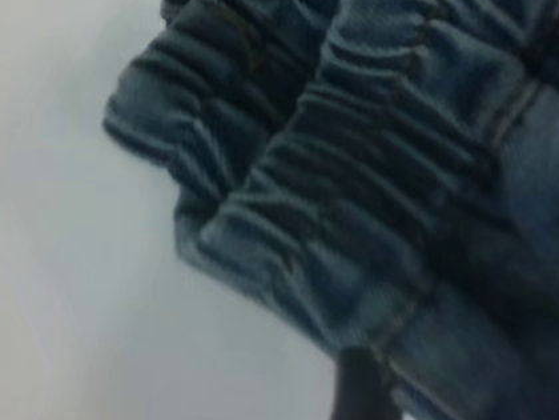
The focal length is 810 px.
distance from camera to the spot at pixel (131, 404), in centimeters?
26.7
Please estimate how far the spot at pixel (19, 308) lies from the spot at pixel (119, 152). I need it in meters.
0.069
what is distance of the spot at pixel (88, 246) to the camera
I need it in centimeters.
26.3
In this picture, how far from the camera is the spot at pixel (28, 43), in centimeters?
25.7
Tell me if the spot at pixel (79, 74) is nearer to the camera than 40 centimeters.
Yes
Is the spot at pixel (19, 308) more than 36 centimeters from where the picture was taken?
No
